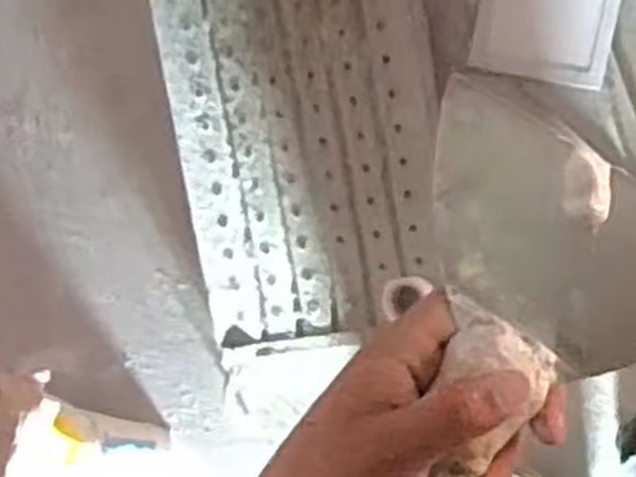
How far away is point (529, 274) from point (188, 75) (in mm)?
1245

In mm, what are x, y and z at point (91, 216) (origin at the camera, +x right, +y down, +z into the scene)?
(-385, -30, 1809)

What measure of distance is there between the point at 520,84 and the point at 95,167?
2.552ft

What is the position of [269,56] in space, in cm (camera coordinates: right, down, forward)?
(-6.3, -27.0, 152.5)

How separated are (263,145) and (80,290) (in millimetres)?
488

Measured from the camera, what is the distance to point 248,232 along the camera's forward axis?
1.531m

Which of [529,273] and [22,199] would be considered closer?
[529,273]

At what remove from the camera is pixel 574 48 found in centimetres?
147.3

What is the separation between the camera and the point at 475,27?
151.1cm

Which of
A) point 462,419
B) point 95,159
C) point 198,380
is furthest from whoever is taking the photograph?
point 95,159

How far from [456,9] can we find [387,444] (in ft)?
4.403

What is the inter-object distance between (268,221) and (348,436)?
116.6 cm

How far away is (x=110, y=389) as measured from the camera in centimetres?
176.8

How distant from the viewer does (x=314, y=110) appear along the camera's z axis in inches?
58.62

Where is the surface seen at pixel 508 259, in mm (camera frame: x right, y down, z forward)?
(75, 8, 370)

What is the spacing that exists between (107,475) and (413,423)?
4.422 feet

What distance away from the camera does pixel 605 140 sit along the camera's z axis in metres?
1.460

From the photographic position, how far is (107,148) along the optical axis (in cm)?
181.1

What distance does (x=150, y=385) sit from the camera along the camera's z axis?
1664 millimetres

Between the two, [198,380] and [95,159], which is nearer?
[198,380]

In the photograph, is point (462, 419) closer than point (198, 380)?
Yes

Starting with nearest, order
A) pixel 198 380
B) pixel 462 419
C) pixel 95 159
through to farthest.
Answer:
pixel 462 419, pixel 198 380, pixel 95 159

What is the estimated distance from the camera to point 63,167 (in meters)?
1.810
